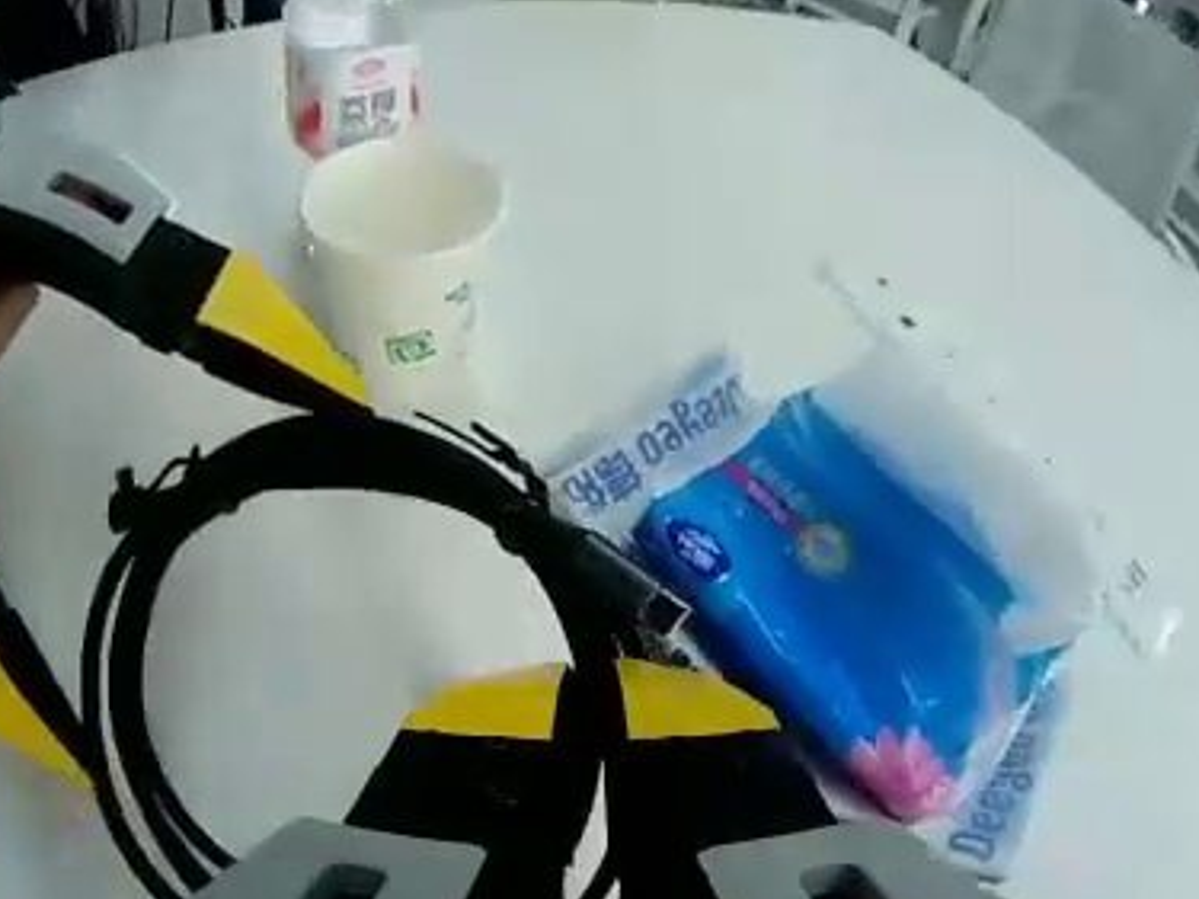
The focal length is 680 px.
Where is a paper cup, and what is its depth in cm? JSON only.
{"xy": [404, 263], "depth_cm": 20.1}
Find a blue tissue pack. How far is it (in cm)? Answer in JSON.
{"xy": [852, 593], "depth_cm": 18.0}
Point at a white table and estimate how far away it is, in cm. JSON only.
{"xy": [839, 190], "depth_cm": 44.9}
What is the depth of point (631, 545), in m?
0.217
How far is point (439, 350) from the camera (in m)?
0.239
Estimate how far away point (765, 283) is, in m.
0.358
